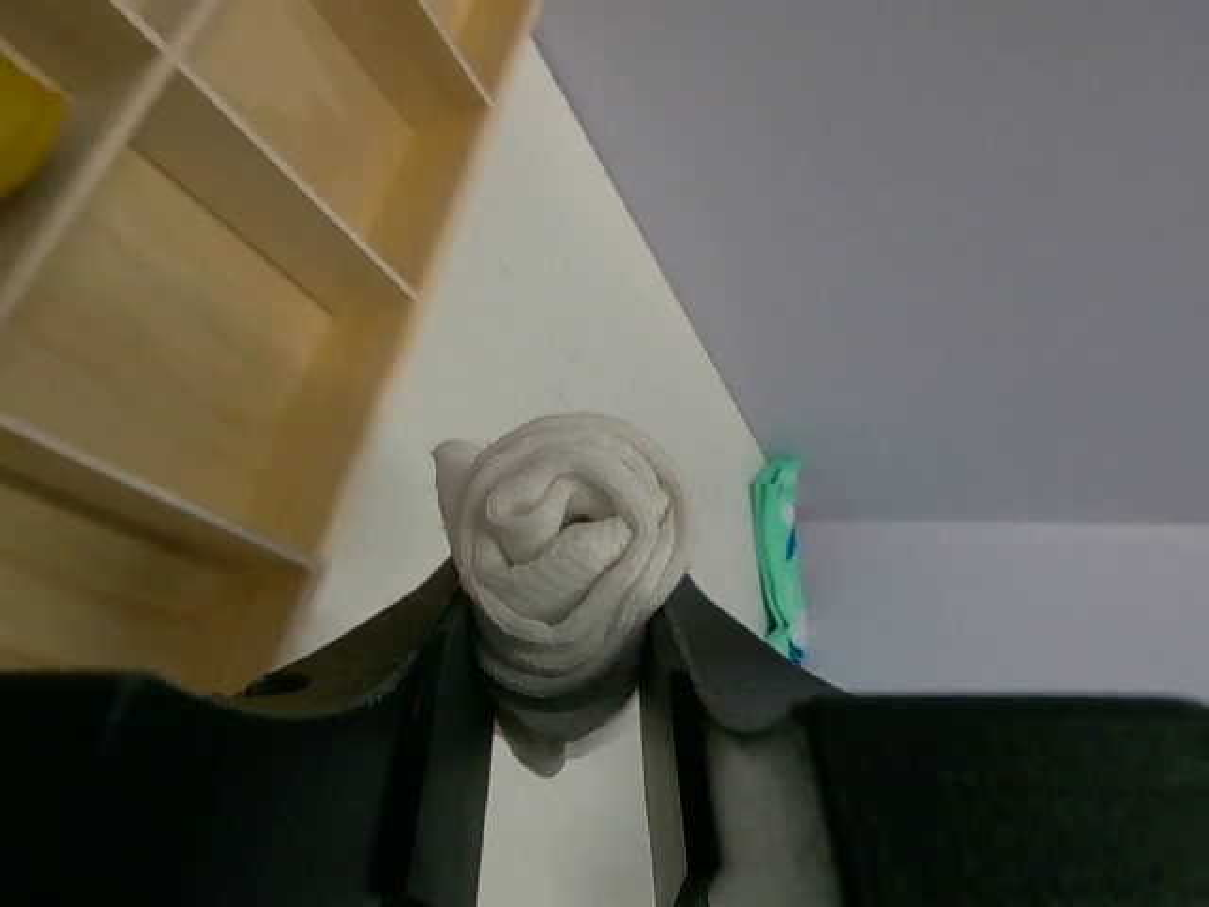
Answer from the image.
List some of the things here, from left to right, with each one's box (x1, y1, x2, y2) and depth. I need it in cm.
wooden compartment box: [0, 0, 535, 692], 26.2 cm
green packet: [750, 459, 807, 665], 80.6 cm

